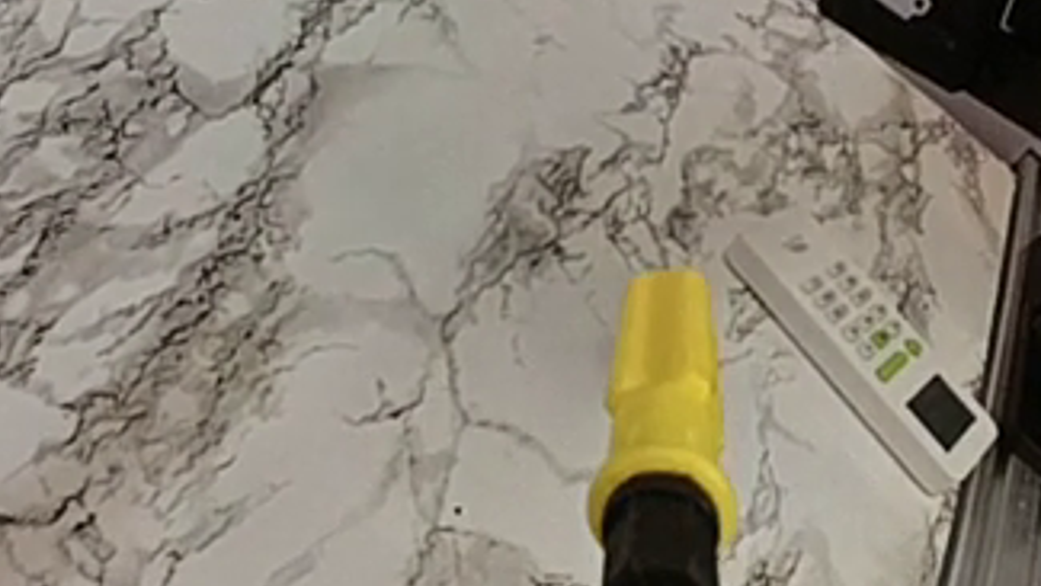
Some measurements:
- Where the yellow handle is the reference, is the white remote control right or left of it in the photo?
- Right.
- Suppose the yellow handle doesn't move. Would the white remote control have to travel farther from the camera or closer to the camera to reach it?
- Closer.
